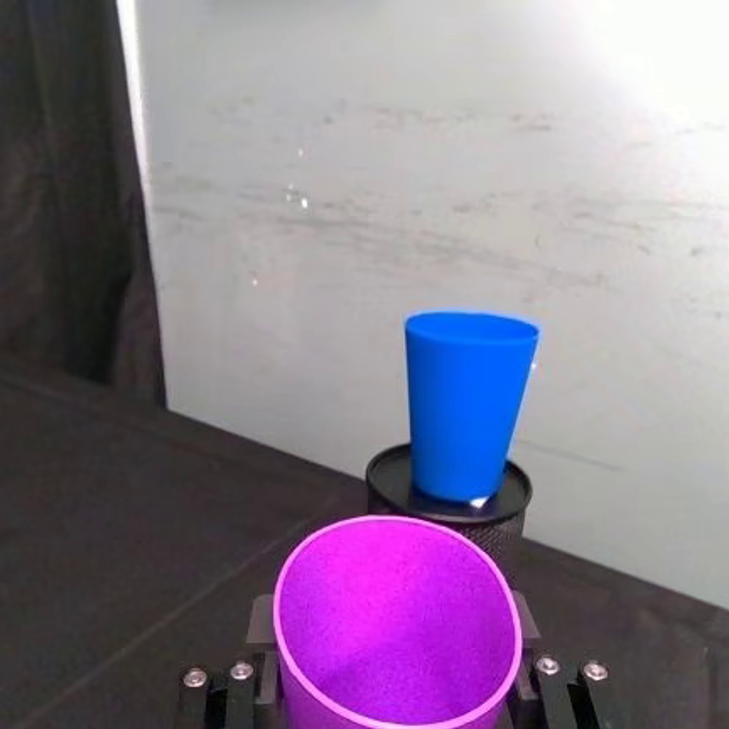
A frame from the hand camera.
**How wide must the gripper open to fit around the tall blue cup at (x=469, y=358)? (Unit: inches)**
about 2.0 in

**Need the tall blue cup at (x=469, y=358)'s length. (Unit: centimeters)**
about 9.4 cm

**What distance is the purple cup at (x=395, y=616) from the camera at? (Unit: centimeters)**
about 17.0 cm

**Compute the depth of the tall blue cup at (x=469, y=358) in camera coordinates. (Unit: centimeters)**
about 29.0 cm

